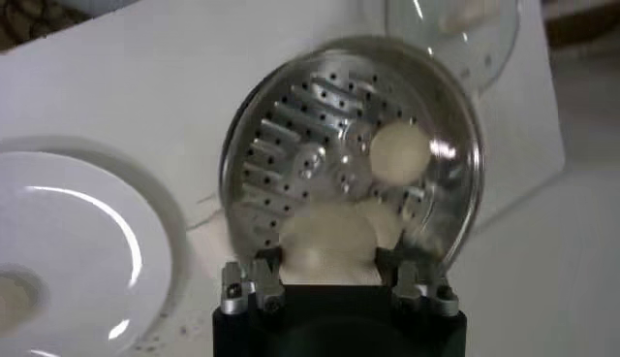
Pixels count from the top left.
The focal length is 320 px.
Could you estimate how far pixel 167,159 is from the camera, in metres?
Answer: 0.455 m
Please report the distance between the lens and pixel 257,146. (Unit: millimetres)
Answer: 354 mm
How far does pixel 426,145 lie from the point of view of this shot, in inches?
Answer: 15.3 in
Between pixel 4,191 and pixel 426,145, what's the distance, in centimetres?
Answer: 53.4 cm
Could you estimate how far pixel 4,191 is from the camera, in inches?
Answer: 15.7 in
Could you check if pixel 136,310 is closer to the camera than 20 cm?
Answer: no
